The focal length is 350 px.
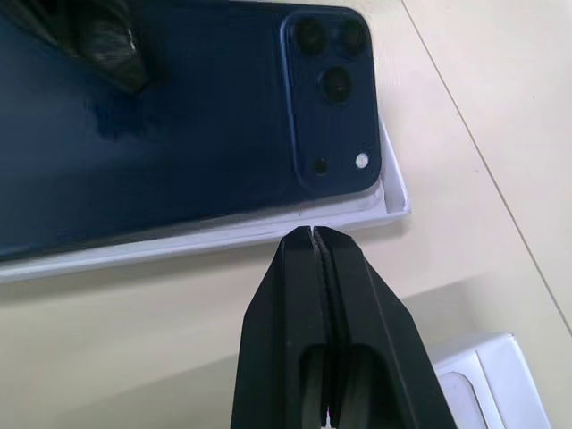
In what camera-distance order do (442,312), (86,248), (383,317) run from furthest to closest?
(442,312)
(86,248)
(383,317)

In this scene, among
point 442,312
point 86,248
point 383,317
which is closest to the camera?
point 383,317

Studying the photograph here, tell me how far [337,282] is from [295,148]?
0.080m

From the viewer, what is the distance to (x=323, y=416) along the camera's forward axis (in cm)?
6.3

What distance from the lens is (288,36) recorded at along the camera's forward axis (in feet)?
0.435

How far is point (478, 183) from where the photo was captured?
21.0 cm

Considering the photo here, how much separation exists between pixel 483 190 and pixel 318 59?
0.136 metres

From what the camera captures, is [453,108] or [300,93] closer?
[300,93]

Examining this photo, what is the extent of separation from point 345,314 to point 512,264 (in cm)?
18.7

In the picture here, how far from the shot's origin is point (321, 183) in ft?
0.482

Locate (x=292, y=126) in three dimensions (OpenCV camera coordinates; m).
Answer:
(0.004, -0.034, 0.136)

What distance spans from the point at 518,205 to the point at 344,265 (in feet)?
0.647

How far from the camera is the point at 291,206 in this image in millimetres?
145

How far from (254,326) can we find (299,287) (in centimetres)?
1.1

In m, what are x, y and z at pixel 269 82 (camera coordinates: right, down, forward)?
(-0.004, -0.049, 0.131)

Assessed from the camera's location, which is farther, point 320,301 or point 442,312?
point 442,312

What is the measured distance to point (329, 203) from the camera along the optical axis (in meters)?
0.158

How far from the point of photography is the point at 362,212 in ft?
0.542

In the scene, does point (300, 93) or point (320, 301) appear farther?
point (300, 93)

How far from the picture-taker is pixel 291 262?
0.242 feet

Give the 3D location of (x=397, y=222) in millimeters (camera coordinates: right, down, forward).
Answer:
(58, 4, 177)

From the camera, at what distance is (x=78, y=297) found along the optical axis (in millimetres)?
124
